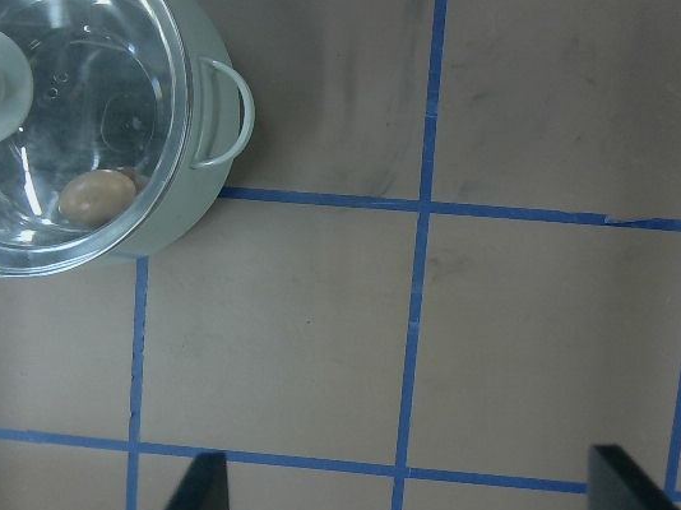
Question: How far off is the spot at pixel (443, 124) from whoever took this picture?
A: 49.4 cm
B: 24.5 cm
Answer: A: 49.4 cm

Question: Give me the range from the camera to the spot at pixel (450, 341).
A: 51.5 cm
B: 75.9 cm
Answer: A: 51.5 cm

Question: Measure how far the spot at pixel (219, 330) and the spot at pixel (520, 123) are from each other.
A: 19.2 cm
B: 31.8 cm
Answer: B: 31.8 cm

